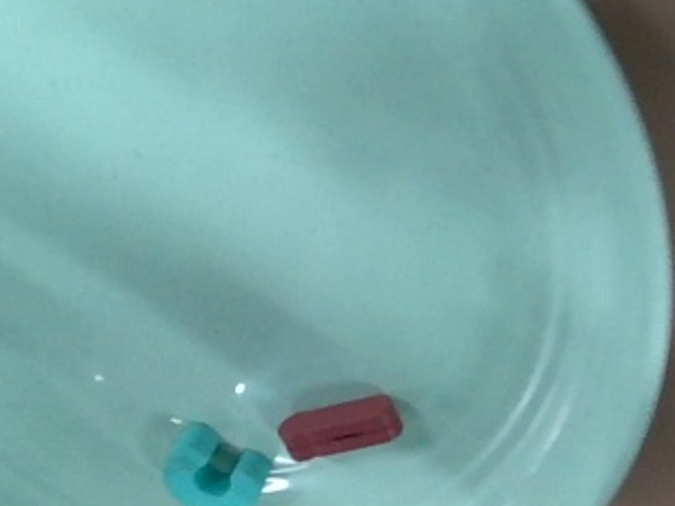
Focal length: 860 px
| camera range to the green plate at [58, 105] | 0.187 m |
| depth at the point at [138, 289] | 0.202 m |
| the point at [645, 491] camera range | 0.196 m |
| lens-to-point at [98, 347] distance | 0.212 m |
